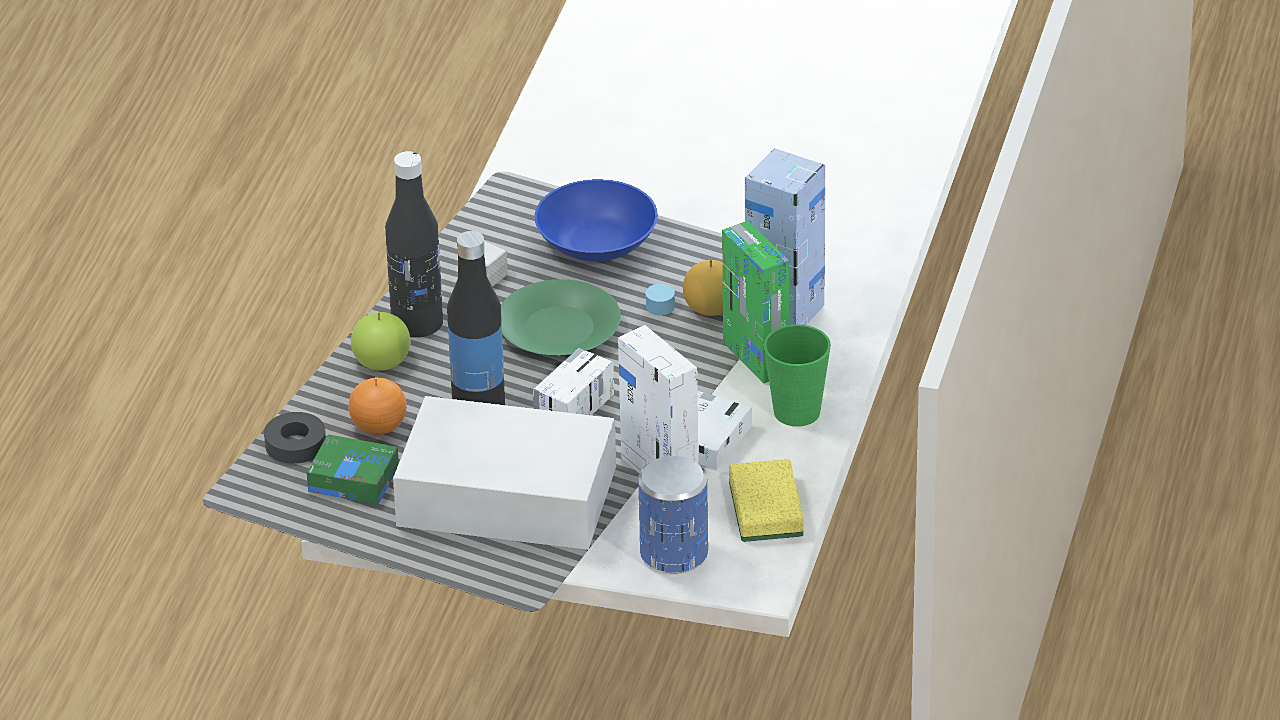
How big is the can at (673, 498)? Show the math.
Actual size ≈ 12.6 cm
Edge pixels: (673, 456), (673, 572)
Apparent size = 572 - 456 = 116 px
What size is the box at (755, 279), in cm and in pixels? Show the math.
Actual size ≈ 17.3 cm
Edge pixels: (755, 228), (755, 374)
Apparent size = 374 - 228 = 146 px
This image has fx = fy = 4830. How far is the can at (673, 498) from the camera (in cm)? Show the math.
Distance = focal length * actual size / apparent size = 4830 * 12.6 / 116 = 524.6 cm
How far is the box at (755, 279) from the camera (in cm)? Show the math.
Distance = focal length * actual size / apparent size = 4830 * 17.3 / 146 = 572.3 cm
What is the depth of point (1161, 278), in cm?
660.1
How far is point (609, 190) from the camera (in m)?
5.72
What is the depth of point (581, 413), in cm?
541.2
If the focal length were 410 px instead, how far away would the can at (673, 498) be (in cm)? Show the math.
Distance = focal length * actual size / apparent size = 410 * 12.6 / 116 = 44.5 cm
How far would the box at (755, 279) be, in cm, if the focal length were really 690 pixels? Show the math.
Distance = focal length * actual size / apparent size = 690 * 17.3 / 146 = 81.8 cm
